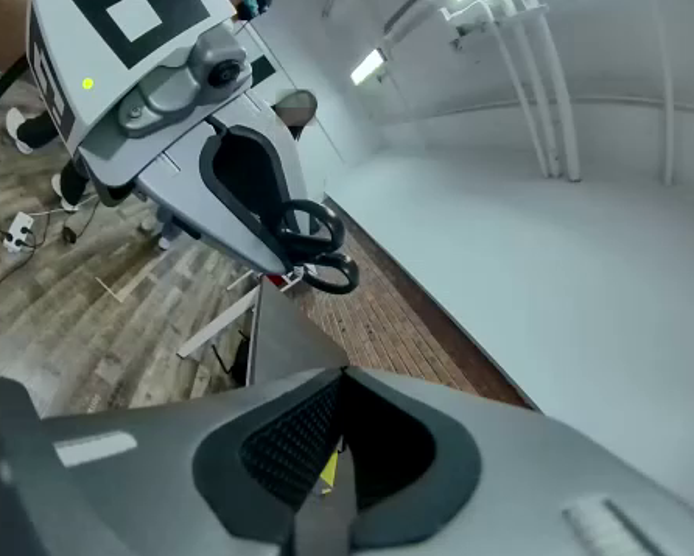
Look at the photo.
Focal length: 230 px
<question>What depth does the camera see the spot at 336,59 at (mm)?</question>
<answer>3264 millimetres.</answer>
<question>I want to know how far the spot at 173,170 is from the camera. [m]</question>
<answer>0.095 metres.</answer>
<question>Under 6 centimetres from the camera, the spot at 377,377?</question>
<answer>No.</answer>
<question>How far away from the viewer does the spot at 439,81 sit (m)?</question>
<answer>2.013 metres.</answer>
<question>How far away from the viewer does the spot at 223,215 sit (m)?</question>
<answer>0.118 metres.</answer>
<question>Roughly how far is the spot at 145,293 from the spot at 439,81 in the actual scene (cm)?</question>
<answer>335.5 centimetres.</answer>
